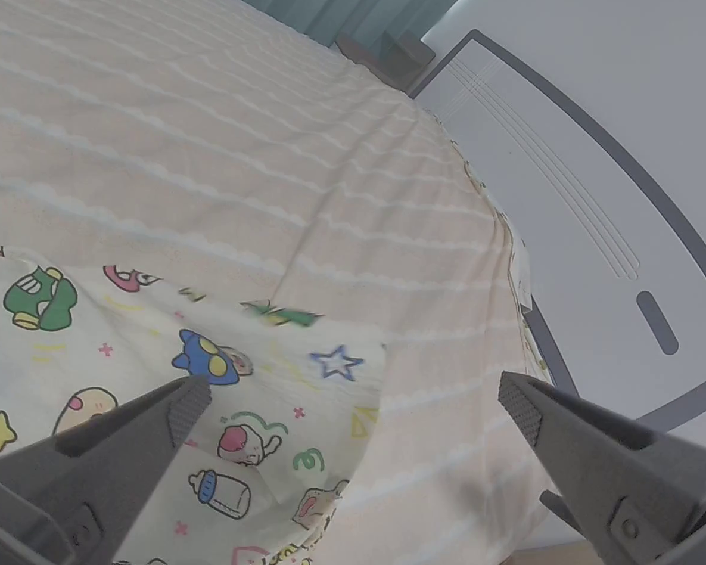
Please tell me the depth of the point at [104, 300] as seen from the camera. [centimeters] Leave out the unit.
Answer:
16.5
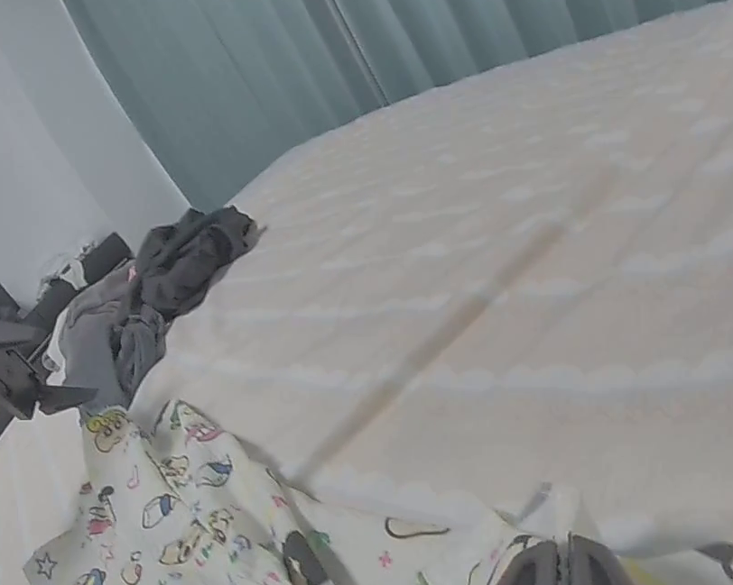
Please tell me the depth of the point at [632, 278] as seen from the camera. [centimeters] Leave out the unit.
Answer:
22.5
